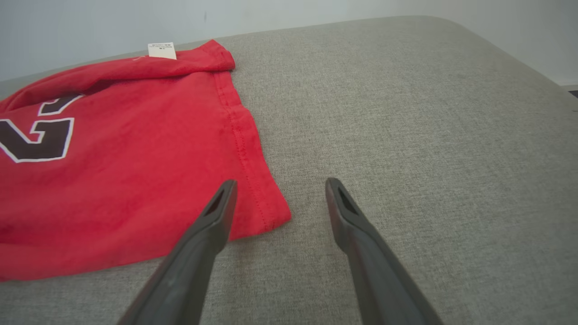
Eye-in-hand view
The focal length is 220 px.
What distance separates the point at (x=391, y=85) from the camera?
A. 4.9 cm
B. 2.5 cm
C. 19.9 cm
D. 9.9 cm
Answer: C
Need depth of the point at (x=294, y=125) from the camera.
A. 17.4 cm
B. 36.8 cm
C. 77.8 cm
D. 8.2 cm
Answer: A
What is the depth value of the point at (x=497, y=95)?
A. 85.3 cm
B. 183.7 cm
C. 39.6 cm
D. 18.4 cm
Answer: D
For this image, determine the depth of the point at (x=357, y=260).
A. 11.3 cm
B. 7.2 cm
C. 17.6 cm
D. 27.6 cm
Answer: B
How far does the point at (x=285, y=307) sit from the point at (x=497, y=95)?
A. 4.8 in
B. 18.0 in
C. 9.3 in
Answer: C
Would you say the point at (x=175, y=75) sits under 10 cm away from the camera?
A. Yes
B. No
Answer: B
